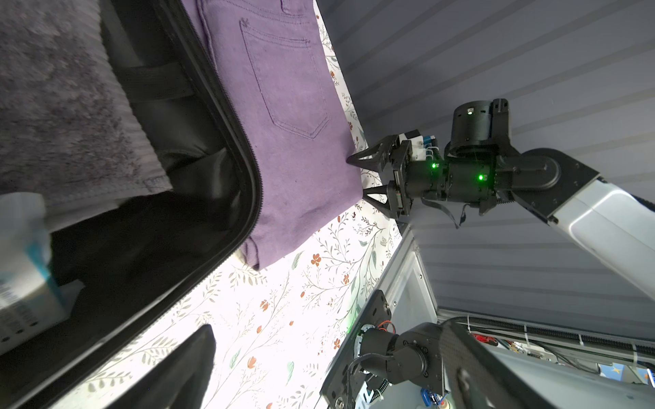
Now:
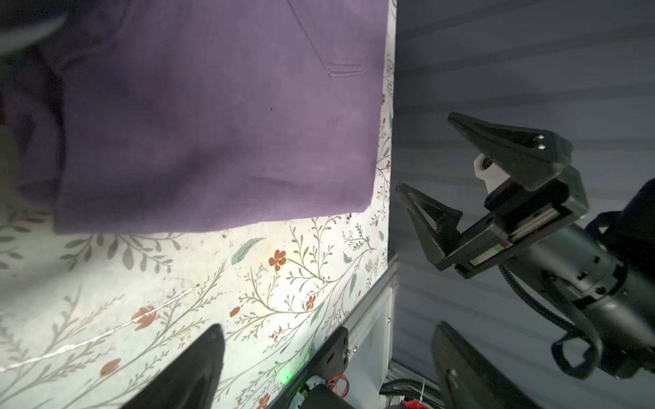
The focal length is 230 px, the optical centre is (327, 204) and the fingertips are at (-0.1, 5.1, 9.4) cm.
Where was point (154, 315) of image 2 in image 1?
[267, 303]
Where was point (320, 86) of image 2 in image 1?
[310, 149]
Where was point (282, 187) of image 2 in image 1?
[315, 212]
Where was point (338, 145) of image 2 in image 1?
[333, 170]
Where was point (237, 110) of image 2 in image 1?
[284, 193]
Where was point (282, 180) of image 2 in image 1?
[313, 209]
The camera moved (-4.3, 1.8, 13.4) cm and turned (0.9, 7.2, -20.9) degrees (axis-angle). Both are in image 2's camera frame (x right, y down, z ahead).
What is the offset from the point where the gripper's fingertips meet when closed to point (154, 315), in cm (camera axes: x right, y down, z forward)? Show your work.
Same point in image 1: (267, 303)
Lens distortion: small, but non-square pixels can throw off triangulation
Estimated depth: about 13.5 cm
Right of the camera: about -10.2 cm
Down from the camera: about 6.1 cm
Offset = (right, down, depth) - fingertips = (-10.2, 6.1, 13.5) - (-0.1, 5.1, 9.4) = (-10.1, 1.0, 4.1) cm
If I closed now, would that point be between the fingertips? no
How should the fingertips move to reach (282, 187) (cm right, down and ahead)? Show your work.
Same point in image 1: (315, 212)
Lens distortion: small, but non-square pixels can throw off triangulation
Estimated depth: about 18.0 cm
Right of the camera = (x - centre x) * depth / focal length = (282 - 327) * 18.0 / 230 = -3.5 cm
Down from the camera = (y - centre y) * depth / focal length = (187 - 204) * 18.0 / 230 = -1.3 cm
Offset = (right, down, depth) - fingertips = (-3.5, -1.3, 18.0) - (-0.1, 5.1, 9.4) = (-3.4, -6.4, 8.6) cm
If I closed now, would that point be between the fingertips? no
